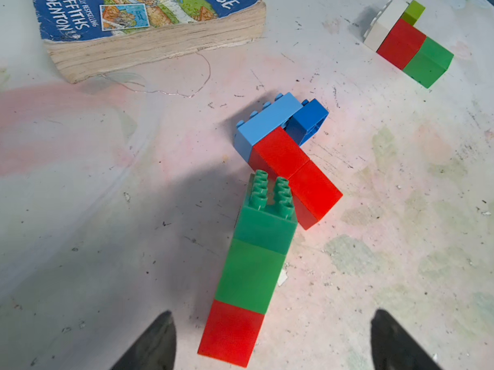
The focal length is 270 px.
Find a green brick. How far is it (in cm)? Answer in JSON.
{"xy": [253, 267], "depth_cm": 14.3}
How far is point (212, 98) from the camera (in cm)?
26.9
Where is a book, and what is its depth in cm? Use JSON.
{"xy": [128, 7], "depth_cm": 25.0}
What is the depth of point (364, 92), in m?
0.31
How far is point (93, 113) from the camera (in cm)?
23.9
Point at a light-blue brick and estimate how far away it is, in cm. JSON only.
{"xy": [263, 121], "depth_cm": 23.3}
